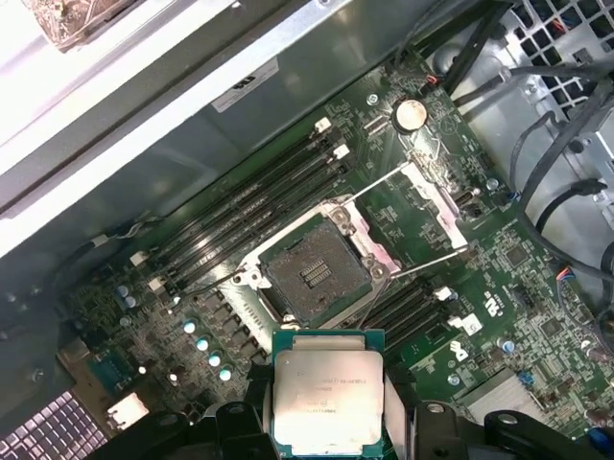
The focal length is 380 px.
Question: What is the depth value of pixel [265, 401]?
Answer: 13 cm

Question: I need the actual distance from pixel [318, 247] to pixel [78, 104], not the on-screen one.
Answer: 21 cm

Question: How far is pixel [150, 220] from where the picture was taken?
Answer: 26 cm

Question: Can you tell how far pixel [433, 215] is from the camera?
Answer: 26 cm

